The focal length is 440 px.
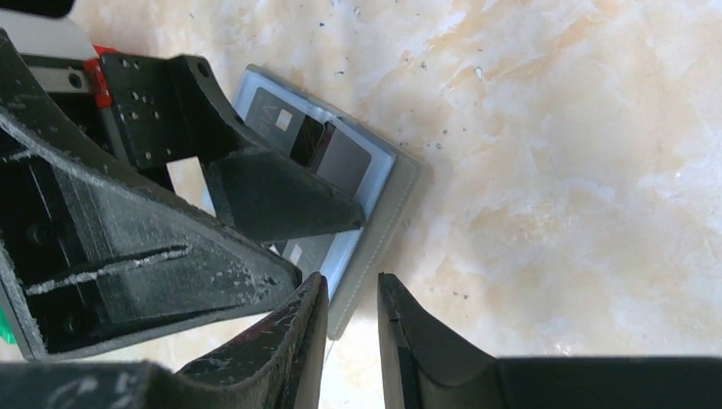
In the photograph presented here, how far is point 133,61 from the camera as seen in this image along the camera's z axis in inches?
7.79

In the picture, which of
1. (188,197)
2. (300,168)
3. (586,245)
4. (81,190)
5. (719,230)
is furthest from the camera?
(188,197)

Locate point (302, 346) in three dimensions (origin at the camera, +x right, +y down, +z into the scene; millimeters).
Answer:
(-13, 31, 96)

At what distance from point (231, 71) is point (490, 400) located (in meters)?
0.314

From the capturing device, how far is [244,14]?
1.003 feet

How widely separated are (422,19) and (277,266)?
0.162 metres

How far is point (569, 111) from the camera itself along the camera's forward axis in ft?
0.623

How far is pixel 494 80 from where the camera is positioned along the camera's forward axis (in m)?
0.209

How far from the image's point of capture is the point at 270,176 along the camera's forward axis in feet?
0.707

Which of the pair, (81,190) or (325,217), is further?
(325,217)

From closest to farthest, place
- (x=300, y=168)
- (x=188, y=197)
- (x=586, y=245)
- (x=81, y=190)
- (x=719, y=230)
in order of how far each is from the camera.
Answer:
(x=81, y=190), (x=719, y=230), (x=586, y=245), (x=300, y=168), (x=188, y=197)

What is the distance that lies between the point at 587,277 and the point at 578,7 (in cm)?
11.5

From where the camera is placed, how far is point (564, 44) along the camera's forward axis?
19.1 centimetres

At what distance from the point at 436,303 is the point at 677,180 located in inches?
4.61

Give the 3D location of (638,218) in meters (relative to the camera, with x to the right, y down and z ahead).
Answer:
(0.112, 0.006, 0.175)

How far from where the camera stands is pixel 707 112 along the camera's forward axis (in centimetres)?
16.3

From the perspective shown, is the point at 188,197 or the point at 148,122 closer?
the point at 148,122

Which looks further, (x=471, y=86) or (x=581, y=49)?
(x=471, y=86)

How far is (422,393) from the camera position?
0.199ft

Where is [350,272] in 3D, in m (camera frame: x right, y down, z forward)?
(-0.005, 0.036, 0.230)

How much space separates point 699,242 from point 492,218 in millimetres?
80

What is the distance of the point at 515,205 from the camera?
0.666 feet

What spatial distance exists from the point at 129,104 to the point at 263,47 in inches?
4.97
